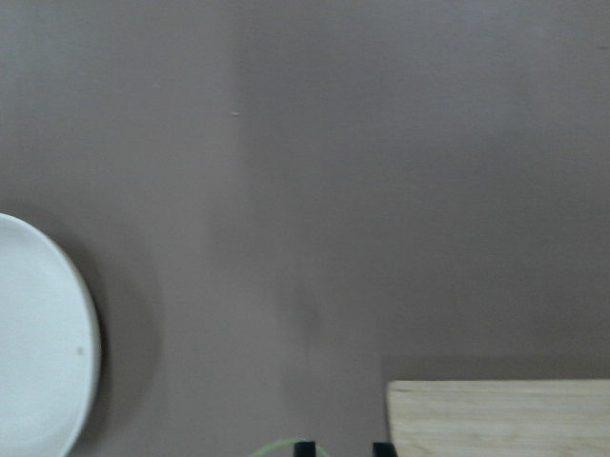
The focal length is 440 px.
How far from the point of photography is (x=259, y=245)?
294 mm

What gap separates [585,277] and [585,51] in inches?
5.04

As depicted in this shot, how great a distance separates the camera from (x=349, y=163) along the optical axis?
28.1 cm

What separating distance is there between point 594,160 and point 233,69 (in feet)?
0.760

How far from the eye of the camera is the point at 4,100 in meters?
0.358

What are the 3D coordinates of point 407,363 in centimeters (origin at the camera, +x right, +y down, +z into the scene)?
(6.1, 8.2, 26.5)

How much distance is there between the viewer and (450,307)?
261mm

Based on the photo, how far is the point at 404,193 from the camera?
0.891ft

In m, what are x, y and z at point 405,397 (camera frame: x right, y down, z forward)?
(0.056, 0.096, 0.248)

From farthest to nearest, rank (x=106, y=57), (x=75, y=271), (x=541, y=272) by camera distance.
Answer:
(x=106, y=57)
(x=75, y=271)
(x=541, y=272)

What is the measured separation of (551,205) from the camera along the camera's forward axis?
250 mm

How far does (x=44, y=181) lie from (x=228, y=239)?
163 millimetres

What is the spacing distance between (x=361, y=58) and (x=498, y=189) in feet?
0.389

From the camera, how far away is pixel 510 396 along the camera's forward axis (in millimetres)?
235

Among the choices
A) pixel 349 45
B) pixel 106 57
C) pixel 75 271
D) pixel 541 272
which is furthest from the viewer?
pixel 106 57

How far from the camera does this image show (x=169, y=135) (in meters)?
0.317

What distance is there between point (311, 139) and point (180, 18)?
5.36 inches

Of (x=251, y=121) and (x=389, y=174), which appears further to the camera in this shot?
(x=251, y=121)

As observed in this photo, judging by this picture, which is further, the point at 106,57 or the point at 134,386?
the point at 106,57

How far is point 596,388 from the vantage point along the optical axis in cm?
22.5

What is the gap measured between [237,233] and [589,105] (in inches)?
8.84

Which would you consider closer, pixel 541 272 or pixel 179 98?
pixel 541 272

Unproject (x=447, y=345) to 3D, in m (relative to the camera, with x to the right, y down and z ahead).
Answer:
(0.083, 0.070, 0.260)
